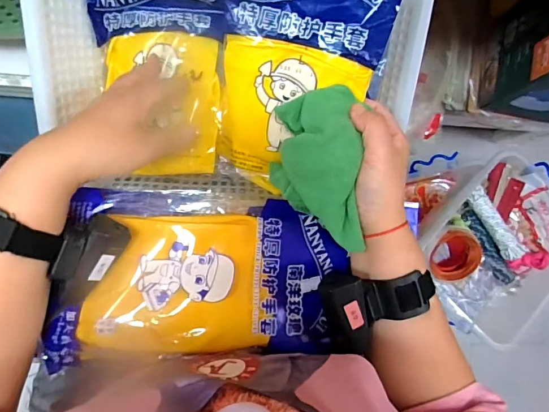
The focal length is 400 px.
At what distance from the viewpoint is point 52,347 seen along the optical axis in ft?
1.128

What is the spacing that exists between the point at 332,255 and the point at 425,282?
88 mm

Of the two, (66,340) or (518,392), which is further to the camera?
(518,392)

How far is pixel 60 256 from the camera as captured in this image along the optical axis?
11.52 inches

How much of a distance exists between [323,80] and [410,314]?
210 millimetres

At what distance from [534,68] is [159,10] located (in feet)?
1.602

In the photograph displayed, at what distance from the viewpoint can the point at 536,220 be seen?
75.3cm

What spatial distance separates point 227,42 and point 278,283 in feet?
0.722

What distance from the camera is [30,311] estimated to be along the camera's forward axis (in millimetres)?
293

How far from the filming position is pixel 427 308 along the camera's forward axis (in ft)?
1.127

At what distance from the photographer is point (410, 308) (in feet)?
1.118

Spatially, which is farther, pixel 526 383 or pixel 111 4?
pixel 526 383

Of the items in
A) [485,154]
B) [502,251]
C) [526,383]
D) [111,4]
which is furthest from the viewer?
[526,383]

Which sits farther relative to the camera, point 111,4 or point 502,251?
point 502,251

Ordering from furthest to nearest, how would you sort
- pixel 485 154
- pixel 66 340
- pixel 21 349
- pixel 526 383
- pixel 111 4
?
pixel 526 383 > pixel 485 154 > pixel 111 4 > pixel 66 340 > pixel 21 349

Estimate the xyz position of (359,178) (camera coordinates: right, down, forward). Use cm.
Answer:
(7.3, -2.3, 34.3)

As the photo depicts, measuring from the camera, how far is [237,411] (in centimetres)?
23.0

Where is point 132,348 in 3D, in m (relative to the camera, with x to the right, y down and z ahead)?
(-0.123, 0.123, 0.349)

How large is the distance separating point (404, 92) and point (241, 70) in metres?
0.157

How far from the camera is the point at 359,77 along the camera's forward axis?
34.2 cm

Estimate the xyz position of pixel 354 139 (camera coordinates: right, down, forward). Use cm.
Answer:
(6.5, -5.4, 32.8)

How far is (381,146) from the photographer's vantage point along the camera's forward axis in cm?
33.4

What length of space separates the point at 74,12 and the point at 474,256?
2.309ft
